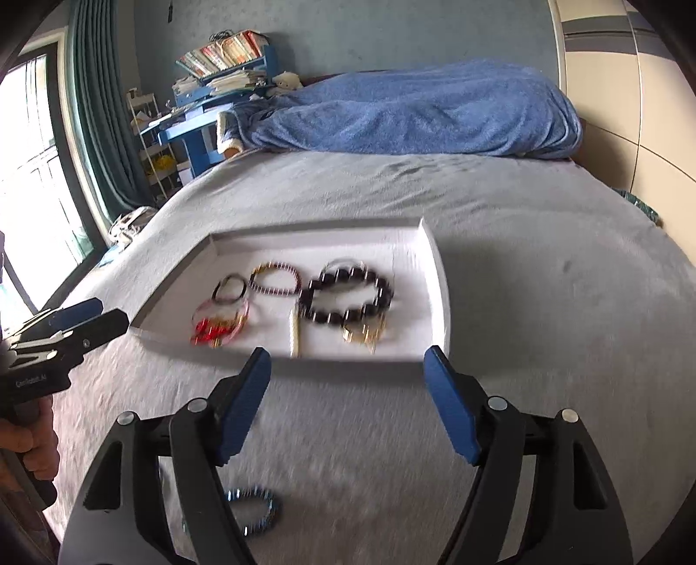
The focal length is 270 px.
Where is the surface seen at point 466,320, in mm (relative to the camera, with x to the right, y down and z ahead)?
(107, 31, 217)

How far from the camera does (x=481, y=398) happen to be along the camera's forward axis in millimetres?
76

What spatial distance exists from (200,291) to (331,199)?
0.287 metres

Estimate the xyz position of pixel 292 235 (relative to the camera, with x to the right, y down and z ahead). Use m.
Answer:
(-0.066, -0.063, 0.330)

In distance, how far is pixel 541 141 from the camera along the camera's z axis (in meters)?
0.590

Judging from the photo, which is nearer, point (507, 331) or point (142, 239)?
point (507, 331)

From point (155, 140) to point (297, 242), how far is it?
2.181 meters

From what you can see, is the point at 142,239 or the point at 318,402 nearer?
the point at 318,402

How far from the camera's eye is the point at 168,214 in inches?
21.24

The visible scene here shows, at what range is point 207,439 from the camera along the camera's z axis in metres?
0.061

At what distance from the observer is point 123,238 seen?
3.868 feet

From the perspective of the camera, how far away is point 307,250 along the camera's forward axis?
33.2cm

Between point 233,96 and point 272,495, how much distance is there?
151.8 centimetres

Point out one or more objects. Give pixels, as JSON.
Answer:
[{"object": "clear bangle", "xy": [222, 315]}, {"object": "thin dark ring", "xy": [229, 289]}]

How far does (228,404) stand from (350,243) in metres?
0.267

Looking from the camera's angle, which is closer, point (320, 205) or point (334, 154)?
point (320, 205)

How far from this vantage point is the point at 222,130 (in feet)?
2.781

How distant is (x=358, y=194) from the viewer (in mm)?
472
